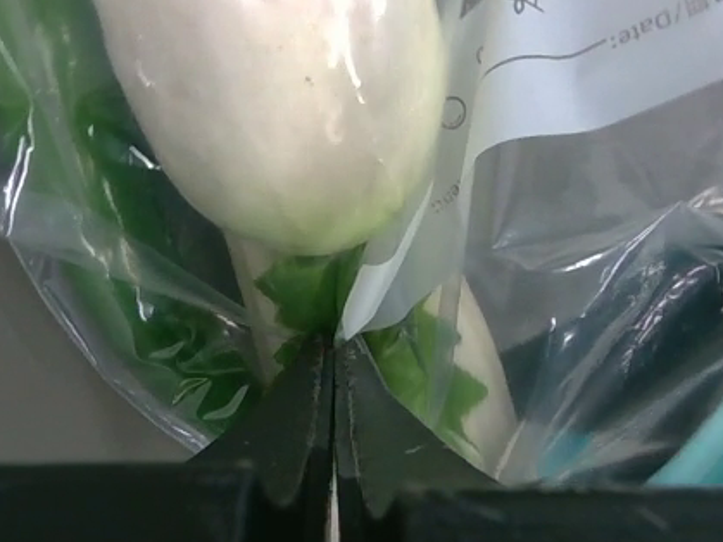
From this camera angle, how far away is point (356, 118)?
0.117 meters

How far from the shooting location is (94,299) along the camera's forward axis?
0.463ft

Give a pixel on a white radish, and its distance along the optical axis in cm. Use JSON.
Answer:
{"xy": [270, 38], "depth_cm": 10.8}

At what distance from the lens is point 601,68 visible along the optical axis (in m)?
0.173

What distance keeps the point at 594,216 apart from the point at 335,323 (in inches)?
3.29

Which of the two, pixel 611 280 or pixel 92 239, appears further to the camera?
pixel 611 280

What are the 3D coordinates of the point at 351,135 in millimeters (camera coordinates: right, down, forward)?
(-2, -24, 117)

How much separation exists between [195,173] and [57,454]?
0.077 metres

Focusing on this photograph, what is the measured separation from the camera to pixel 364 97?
11.7 cm

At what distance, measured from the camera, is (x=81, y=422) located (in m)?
0.151

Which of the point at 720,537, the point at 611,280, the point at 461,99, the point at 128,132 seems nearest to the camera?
the point at 720,537

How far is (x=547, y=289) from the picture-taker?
0.587ft

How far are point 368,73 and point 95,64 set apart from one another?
2.07 inches

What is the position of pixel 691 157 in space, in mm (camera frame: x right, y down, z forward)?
(89, -31, 185)

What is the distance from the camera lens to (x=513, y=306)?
17.8cm

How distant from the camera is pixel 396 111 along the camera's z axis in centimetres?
12.1

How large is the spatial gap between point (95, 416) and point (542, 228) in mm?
120

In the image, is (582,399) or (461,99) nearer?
(461,99)
